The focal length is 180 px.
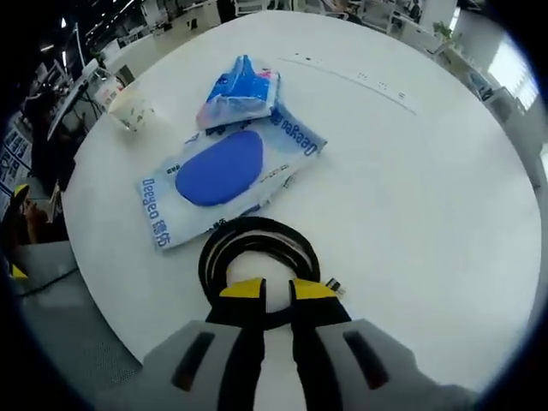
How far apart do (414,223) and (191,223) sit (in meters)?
0.24

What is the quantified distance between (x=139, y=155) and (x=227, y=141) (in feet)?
0.54

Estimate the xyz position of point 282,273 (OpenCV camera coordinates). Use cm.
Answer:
(0.5, 6.6, 15.7)

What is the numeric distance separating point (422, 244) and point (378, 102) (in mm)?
226

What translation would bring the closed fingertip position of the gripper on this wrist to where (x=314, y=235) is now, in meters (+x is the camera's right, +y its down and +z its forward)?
(0.024, -0.024, 0.040)

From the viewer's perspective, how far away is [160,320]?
0.14m

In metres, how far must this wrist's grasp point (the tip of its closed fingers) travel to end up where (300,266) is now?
0.03

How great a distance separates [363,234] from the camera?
0.540ft

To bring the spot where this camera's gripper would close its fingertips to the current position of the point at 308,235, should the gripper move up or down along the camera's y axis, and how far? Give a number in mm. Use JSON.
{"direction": "up", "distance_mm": 24}

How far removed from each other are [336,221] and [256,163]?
0.10 m

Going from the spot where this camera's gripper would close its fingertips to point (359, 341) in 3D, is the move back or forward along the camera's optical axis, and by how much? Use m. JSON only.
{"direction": "back", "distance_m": 0.079}

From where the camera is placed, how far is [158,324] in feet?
0.45

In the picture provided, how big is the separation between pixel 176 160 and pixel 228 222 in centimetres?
11.2

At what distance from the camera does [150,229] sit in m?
0.18

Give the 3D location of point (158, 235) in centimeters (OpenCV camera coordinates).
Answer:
(-12.4, 3.5, 15.8)

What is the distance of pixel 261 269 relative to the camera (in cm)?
15.9

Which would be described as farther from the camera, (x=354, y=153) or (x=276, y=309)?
(x=354, y=153)

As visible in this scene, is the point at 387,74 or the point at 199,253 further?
the point at 387,74

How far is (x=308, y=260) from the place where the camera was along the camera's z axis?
0.504 feet

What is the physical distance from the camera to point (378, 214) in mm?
170

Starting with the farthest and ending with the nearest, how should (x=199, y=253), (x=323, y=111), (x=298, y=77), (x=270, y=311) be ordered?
(x=298, y=77)
(x=323, y=111)
(x=199, y=253)
(x=270, y=311)

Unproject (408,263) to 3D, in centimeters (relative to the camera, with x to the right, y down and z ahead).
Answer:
(14.2, 6.7, 14.9)

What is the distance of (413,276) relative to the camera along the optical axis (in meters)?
0.14

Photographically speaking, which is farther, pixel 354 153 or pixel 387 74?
pixel 387 74

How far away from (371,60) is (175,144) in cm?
45.5

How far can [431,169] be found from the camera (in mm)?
185

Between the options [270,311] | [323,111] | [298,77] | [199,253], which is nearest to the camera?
[270,311]
